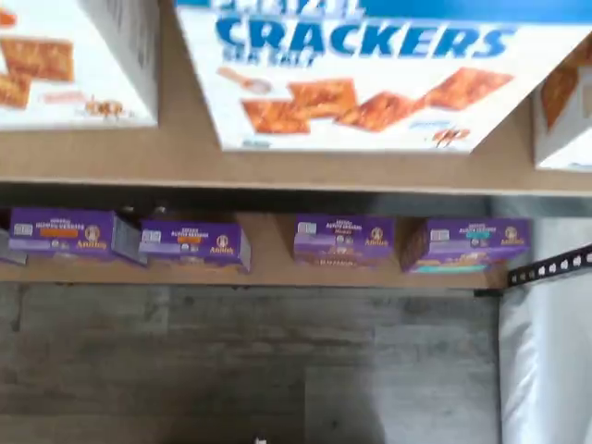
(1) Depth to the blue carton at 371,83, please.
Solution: Approximately 230 millimeters.
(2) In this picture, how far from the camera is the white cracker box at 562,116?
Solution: Approximately 284 millimeters.
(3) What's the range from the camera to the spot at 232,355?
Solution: Approximately 1007 millimeters.
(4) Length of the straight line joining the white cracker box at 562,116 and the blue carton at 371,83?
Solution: Approximately 117 millimeters.
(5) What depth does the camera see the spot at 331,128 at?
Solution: Approximately 278 millimeters.
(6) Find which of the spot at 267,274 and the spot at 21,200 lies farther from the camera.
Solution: The spot at 267,274.
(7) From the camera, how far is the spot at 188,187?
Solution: Approximately 325 millimeters.
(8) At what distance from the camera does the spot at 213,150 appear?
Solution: Approximately 318 millimeters.
